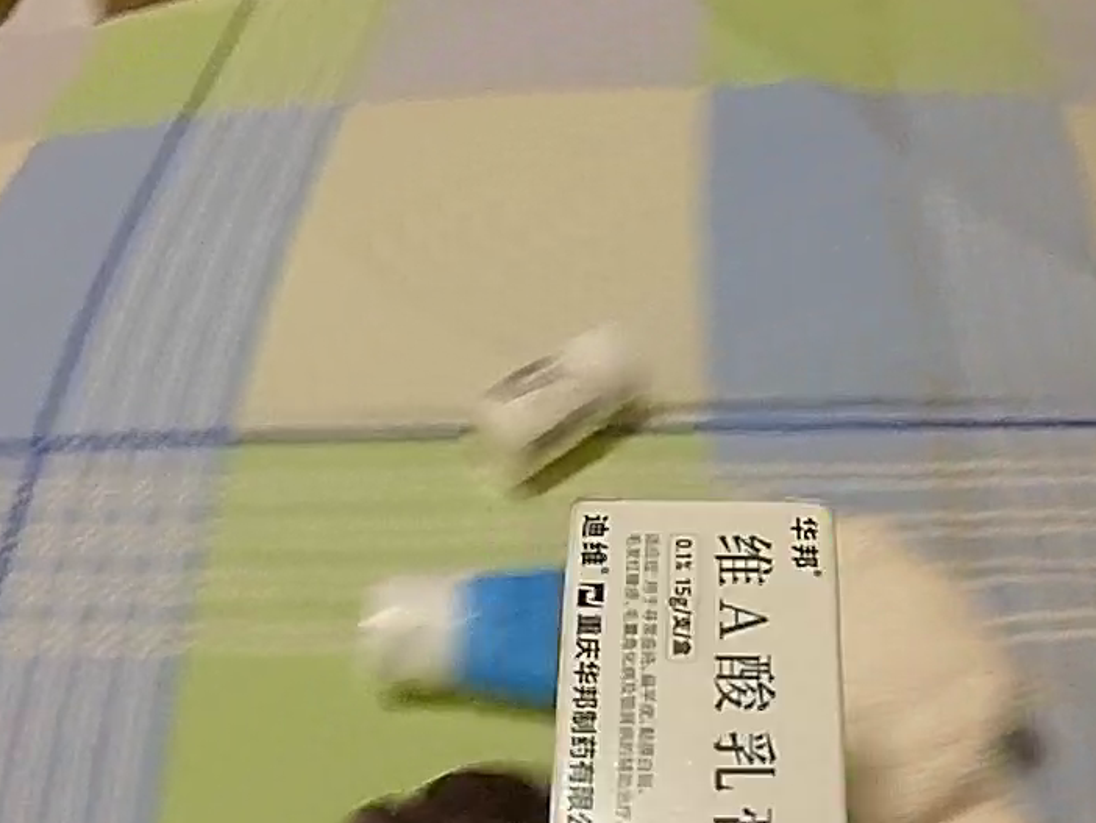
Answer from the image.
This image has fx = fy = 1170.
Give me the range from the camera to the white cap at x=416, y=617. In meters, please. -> I'd say 0.277 meters.
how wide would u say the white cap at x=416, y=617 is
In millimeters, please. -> Around 25 millimeters, I'd say.
